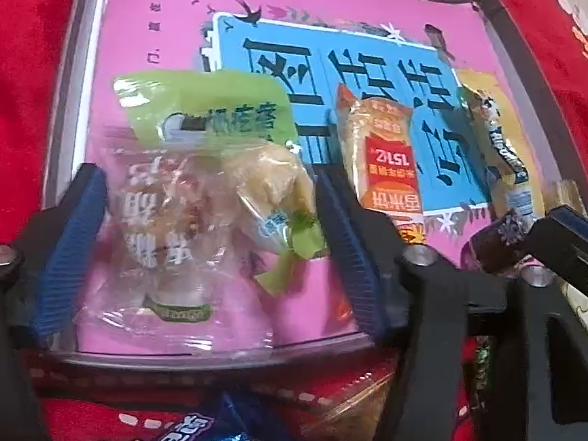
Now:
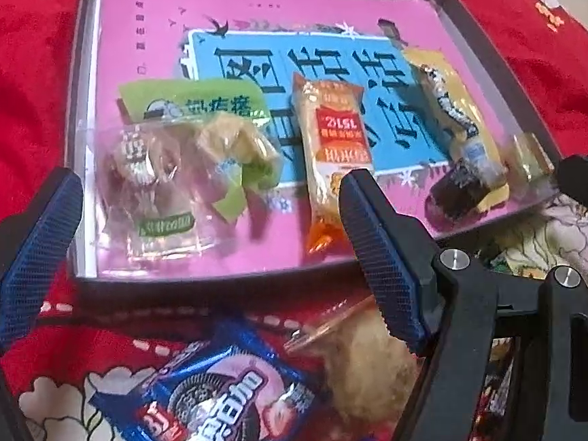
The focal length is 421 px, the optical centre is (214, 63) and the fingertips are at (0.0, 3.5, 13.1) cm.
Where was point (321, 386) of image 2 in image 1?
out of view
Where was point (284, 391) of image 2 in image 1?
out of view
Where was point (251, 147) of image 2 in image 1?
[299, 196]
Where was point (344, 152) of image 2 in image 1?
[394, 197]
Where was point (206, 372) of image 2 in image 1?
out of view
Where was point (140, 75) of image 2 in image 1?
[151, 63]
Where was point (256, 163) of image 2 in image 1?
[299, 214]
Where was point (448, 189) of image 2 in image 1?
[494, 244]
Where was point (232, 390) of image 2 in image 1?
out of view
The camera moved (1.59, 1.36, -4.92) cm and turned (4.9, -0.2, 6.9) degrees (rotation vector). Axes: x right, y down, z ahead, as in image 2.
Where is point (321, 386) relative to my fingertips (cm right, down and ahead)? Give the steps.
Same point in image 1: out of view, so can't triangulate
Depth by eye: about 12.4 cm
Right of the camera: about 4.1 cm
Down from the camera: about 12.6 cm
Offset = (right, down, depth) - fingertips = (4.1, 12.6, 12.4) - (0.0, 3.5, 13.1) = (4.1, 9.1, -0.7) cm
Would closing now pinch that exact spot? no
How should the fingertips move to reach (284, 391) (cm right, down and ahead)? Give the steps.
Same point in image 1: out of view, so can't triangulate
Depth by eye: about 11.9 cm
Right of the camera: about 2.6 cm
Down from the camera: about 12.1 cm
Offset = (right, down, depth) - fingertips = (2.6, 12.1, 11.9) - (0.0, 3.5, 13.1) = (2.6, 8.6, -1.2) cm
Would closing now pinch that exact spot? no
